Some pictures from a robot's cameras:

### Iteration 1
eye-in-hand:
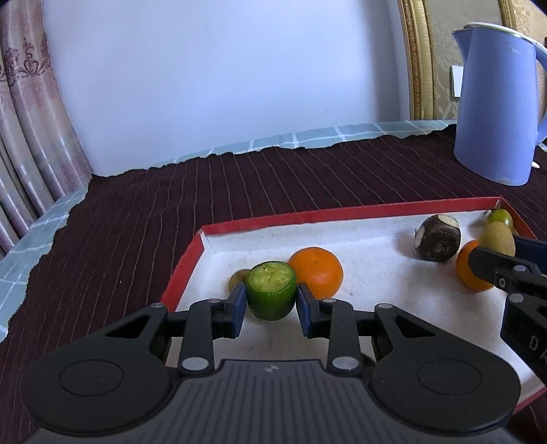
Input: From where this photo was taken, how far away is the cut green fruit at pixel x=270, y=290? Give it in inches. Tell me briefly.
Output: Looks like 5.5 inches.
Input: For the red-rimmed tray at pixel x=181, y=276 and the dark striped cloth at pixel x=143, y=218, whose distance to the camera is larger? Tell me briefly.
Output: The dark striped cloth is further.
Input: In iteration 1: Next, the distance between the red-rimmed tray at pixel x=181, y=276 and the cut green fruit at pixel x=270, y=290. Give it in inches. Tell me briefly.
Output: Estimated: 3.7 inches.

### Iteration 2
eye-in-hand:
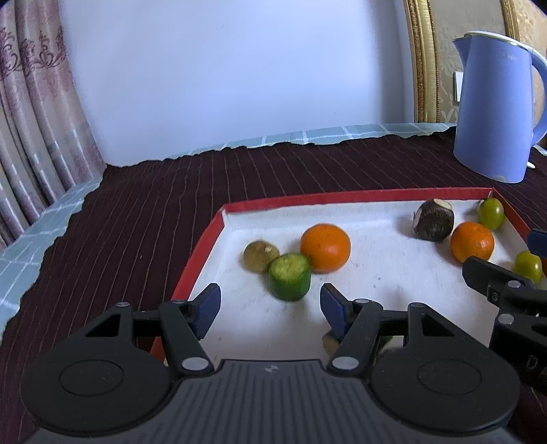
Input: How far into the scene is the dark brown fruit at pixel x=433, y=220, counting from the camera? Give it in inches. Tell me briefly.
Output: Somewhere near 7.8 inches.
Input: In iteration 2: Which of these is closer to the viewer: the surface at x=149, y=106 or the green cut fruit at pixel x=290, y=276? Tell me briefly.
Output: The green cut fruit at pixel x=290, y=276 is nearer.
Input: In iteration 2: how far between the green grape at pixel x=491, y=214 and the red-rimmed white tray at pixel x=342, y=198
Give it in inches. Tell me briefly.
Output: Roughly 6.5 inches in a straight line.
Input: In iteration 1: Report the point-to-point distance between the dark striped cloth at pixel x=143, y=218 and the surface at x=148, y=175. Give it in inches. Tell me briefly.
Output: About 7.2 inches, straight-line.
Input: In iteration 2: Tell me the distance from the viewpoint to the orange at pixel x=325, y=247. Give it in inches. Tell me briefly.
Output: I'd estimate 7.8 inches.
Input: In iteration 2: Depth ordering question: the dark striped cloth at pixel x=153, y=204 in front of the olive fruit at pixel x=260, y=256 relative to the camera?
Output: no
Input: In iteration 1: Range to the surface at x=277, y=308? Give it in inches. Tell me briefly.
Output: The camera is 5.6 inches from the surface at x=277, y=308.
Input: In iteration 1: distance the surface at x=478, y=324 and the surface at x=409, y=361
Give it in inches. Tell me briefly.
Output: Best guess: 5.6 inches.
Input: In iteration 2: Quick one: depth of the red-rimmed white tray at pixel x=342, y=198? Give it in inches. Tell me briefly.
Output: It's about 9.7 inches away.
